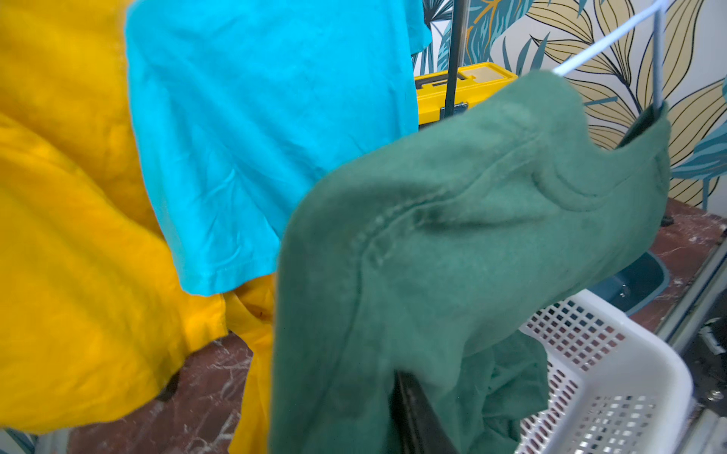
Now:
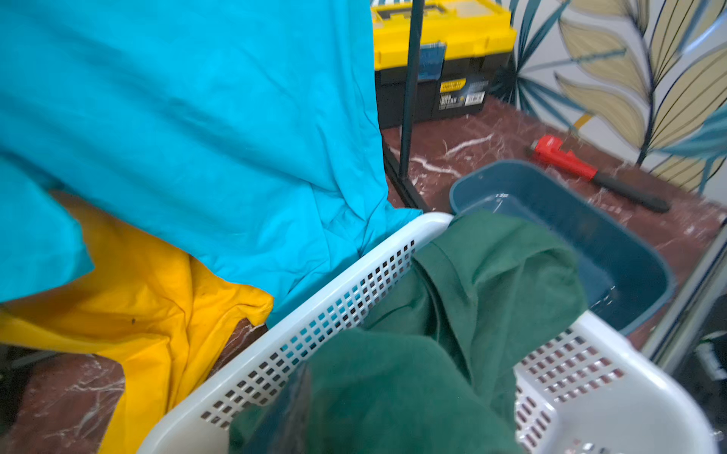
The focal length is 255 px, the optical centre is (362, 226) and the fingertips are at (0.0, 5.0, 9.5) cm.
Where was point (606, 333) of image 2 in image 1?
[607, 307]
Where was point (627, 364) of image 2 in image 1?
[625, 328]
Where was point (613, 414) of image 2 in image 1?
[621, 370]
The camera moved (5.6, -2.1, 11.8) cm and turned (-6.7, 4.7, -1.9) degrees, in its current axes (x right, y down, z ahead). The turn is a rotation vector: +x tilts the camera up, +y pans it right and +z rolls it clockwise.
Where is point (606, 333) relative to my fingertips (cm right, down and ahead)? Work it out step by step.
Same point in image 1: (607, 307)
Lens distortion: small
With the camera's turn undone = (607, 307) rotated by (6.7, -4.7, 1.9) degrees = (561, 278)
Parallax in y = 278 - 333 = -55 px
Pixels from centre = 278 - 226 = 52 px
Depth = (focal length × move down - pixels from centre × move ahead) / parallax = (255 × (-2.1) - 52 × 11.8) / (-55) = (-535.5 - 613.6) / (-55) = -1149.1 / (-55) = 20.9 cm
Right of the camera ≈ 20.1 cm
Down from the camera ≈ 8.2 cm
From the fingertips = (right, down, depth) - fingertips = (20.1, 8.2, 20.9) - (0.0, 5.0, 9.5) = (20.1, 3.2, 11.4) cm
Would the fingertips close on that exact spot? no
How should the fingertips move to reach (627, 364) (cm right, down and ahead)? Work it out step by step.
Same point in image 1: (625, 328)
Lens distortion: small
With the camera's turn undone = (625, 328) rotated by (6.7, -4.7, 1.9) degrees = (574, 296)
Parallax in y = 296 - 364 = -68 px
Pixels from centre = 296 - 226 = 70 px
Depth = (focal length × move down - pixels from centre × move ahead) / parallax = (255 × (-2.1) - 70 × 11.8) / (-68) = (-535.5 - 826) / (-68) = -1361.5 / (-68) = 20.0 cm
Right of the camera ≈ 20.9 cm
Down from the camera ≈ 10.2 cm
From the fingertips = (right, down, depth) - fingertips = (20.9, 10.2, 20.0) - (0.0, 5.0, 9.5) = (20.9, 5.2, 10.5) cm
Would the fingertips close on that exact spot? no
